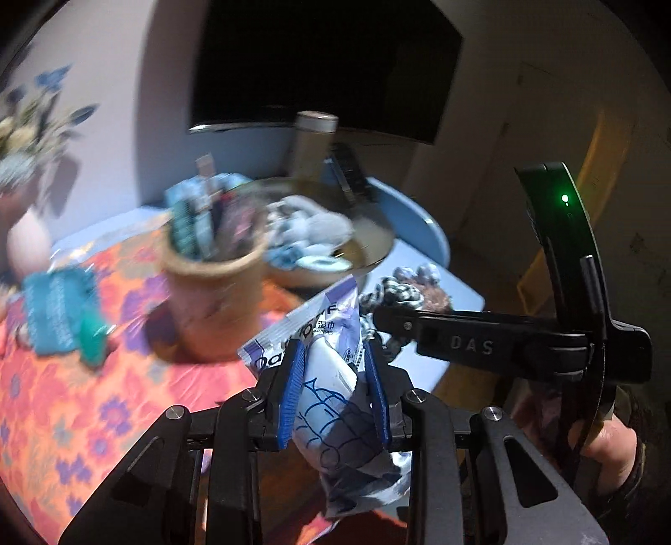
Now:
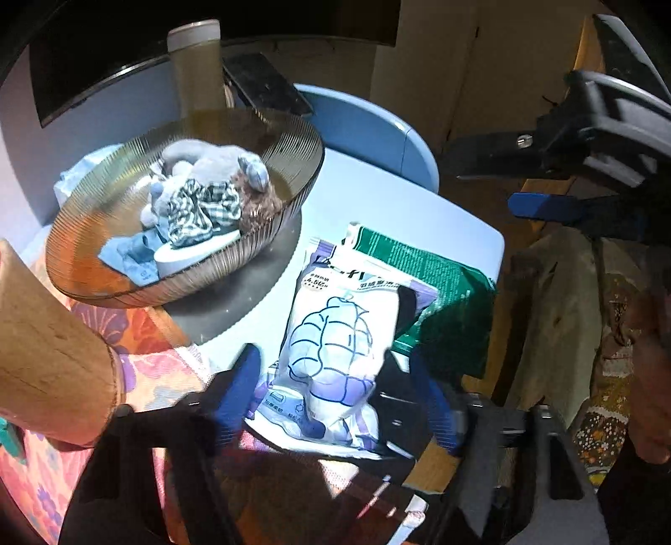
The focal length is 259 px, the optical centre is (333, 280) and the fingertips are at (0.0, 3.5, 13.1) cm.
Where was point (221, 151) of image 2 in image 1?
[329, 215]
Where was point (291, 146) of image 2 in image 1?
[367, 225]
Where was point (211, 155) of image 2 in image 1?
[324, 216]
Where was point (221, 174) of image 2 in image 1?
[333, 233]
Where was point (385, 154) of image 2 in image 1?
[418, 240]
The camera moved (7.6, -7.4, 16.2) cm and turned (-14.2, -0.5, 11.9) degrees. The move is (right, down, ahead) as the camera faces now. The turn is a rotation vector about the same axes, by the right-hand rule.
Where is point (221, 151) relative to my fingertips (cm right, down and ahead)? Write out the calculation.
Match in image 1: (329, 215)
Lens distortion: too large to triangulate
Estimated depth ≈ 20.8 cm
Right of the camera ≈ -10.7 cm
Down from the camera ≈ -12.2 cm
Offset = (right, down, depth) - fingertips = (-10.7, -12.2, 20.8) - (0.0, 3.5, 13.1) = (-10.7, -15.7, 7.7) cm
Between the fingers? no
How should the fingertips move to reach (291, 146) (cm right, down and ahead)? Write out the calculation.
Match in image 1: (367, 225)
Lens distortion: too large to triangulate
Estimated depth ≈ 24.1 cm
Right of the camera ≈ -4.4 cm
Down from the camera ≈ -13.9 cm
Offset = (right, down, depth) - fingertips = (-4.4, -13.9, 24.1) - (0.0, 3.5, 13.1) = (-4.4, -17.4, 11.0) cm
Between the fingers? no
